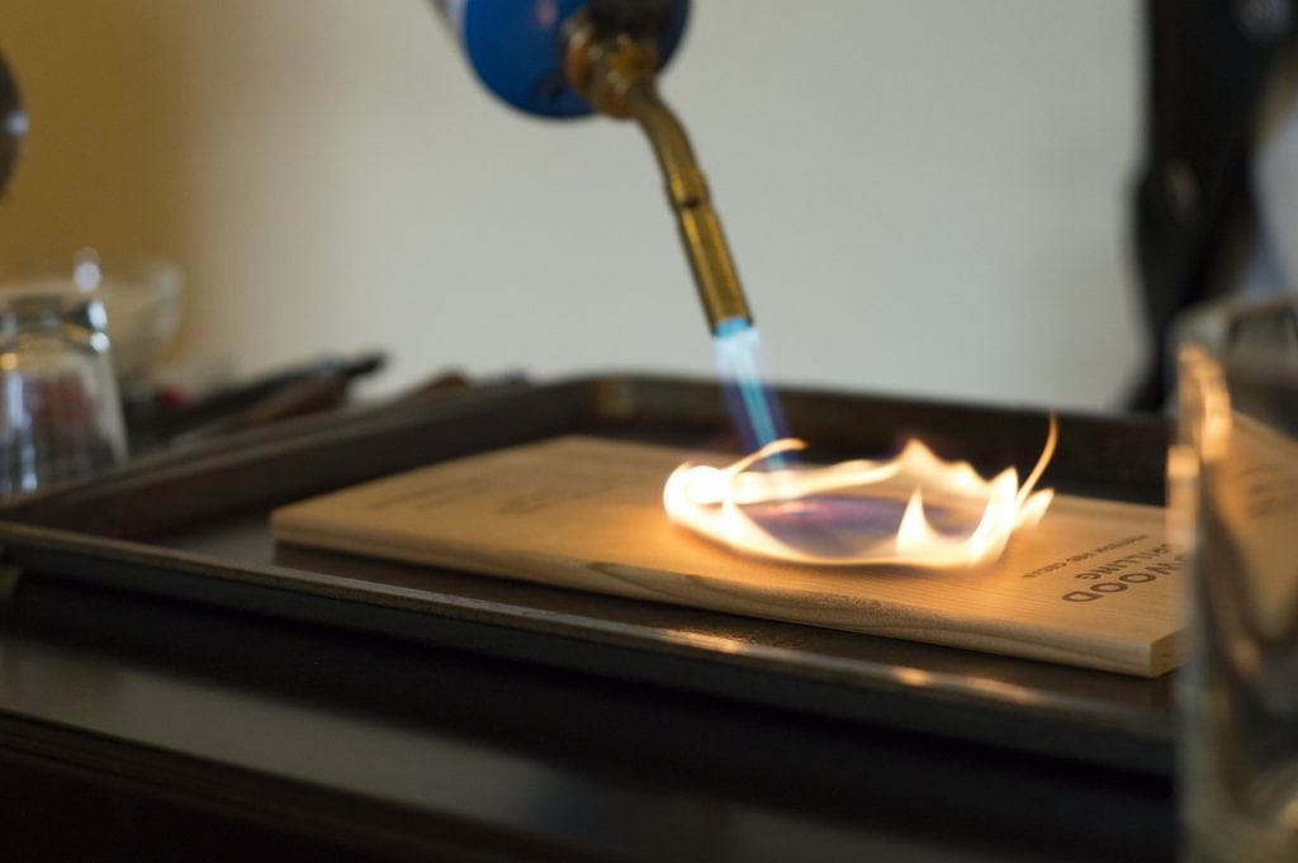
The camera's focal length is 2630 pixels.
1. How much distance separates the camera from the orange flame at (858, 506)?
A) 141.4 cm B) 82.6 cm
B) 82.6 cm
2. Give an estimate of the overall length of the orange flame at (858, 506).
A) 6.0 cm B) 11.8 cm
B) 11.8 cm
3. How much does the blue flame at (748, 384) measure along its longest side?
A) 8.3 cm B) 4.5 cm
B) 4.5 cm
